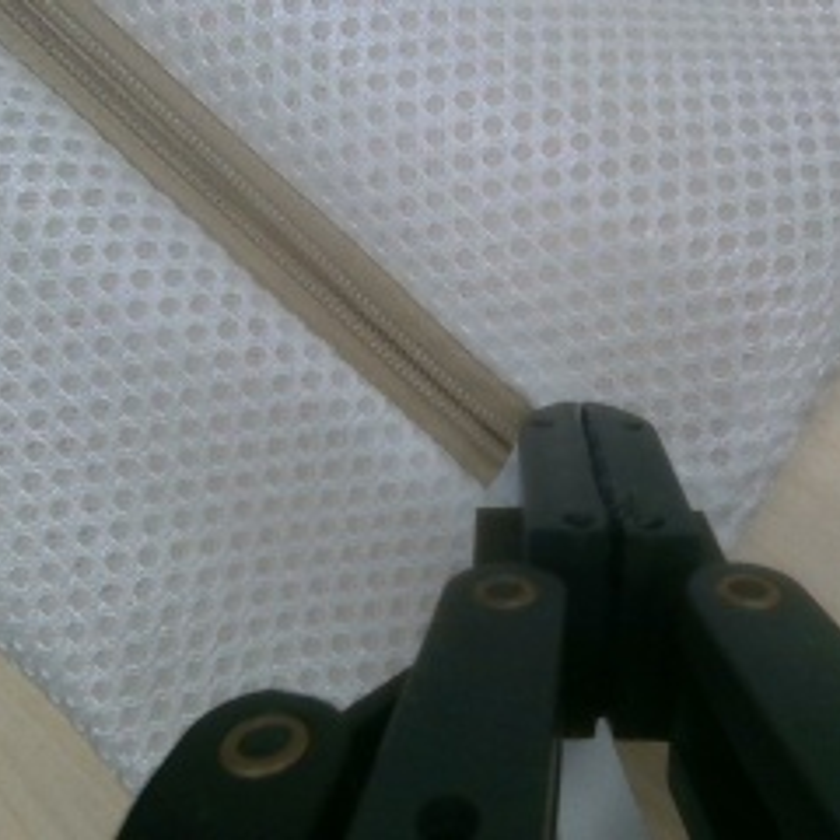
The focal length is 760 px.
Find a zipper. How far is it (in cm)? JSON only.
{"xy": [243, 211], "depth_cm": 10.6}
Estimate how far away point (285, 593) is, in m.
0.094
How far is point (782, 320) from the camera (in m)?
0.096
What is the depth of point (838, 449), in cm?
9.6
